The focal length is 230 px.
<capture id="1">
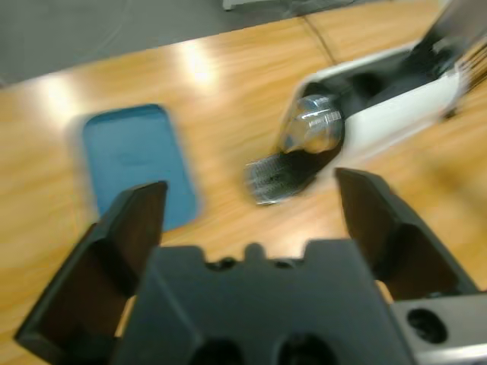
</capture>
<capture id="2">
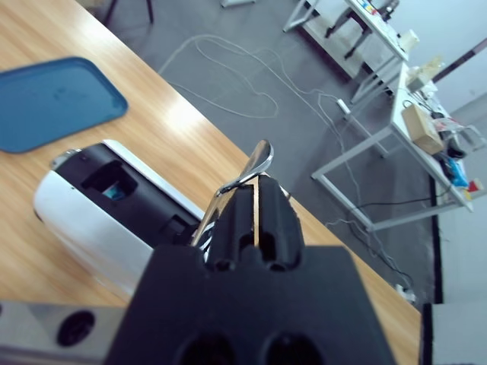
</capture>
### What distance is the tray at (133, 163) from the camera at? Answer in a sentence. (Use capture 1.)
The camera is separated from the tray at (133, 163) by 38.7 cm.

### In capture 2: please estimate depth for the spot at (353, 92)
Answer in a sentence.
Looking through the camera, the spot at (353, 92) is about 319.0 cm away.

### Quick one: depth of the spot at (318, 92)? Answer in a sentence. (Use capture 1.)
Looking through the camera, the spot at (318, 92) is about 24.1 cm away.

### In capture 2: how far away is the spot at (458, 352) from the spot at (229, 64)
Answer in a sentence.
The distance from the spot at (229, 64) to the spot at (458, 352) is 290.1 cm.

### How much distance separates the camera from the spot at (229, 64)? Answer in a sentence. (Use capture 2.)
The camera sees the spot at (229, 64) at a depth of 203.1 cm.

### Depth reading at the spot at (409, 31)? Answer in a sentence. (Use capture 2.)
The spot at (409, 31) sits 251.5 cm from the camera.

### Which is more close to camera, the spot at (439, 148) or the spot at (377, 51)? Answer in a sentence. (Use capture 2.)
Measured from the camera, the closer of the spot at (439, 148) and the spot at (377, 51) is the spot at (439, 148).

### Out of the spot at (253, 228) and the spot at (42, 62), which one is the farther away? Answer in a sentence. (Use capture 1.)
From the camera's viewpoint, the farther of the spot at (253, 228) and the spot at (42, 62) is the spot at (42, 62).

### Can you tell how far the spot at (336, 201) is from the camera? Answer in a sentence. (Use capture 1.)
The range from the camera to the spot at (336, 201) is 42.5 cm.

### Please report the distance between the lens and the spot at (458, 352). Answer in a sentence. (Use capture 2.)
The distance between the lens and the spot at (458, 352) is 153.7 cm.

